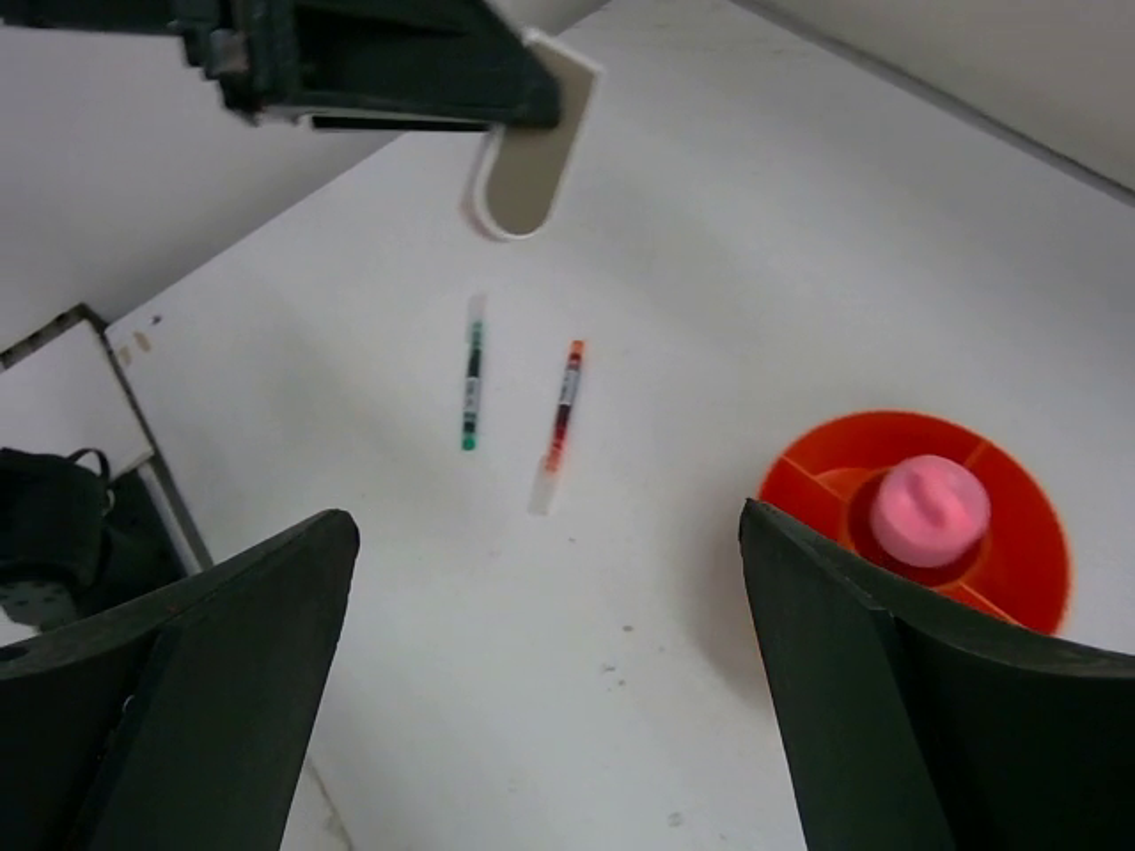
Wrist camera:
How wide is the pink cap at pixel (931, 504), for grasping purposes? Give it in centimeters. roughly 4.8 cm
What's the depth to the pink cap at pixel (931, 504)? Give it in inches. roughly 11.2 in
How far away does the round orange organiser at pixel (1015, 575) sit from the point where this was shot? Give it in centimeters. roughly 34.9 cm
